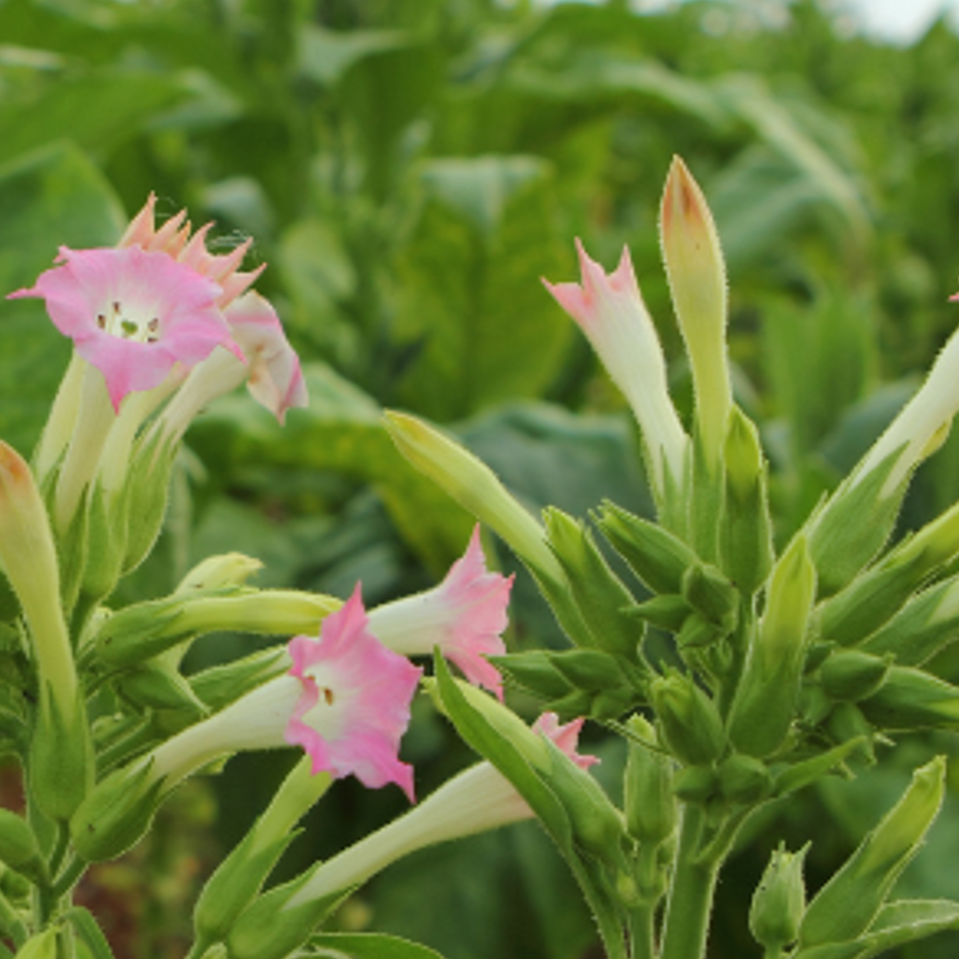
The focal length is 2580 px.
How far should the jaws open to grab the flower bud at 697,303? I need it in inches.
0.3
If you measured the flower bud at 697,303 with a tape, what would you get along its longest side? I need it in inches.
1.8
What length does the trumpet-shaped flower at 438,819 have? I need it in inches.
2.0
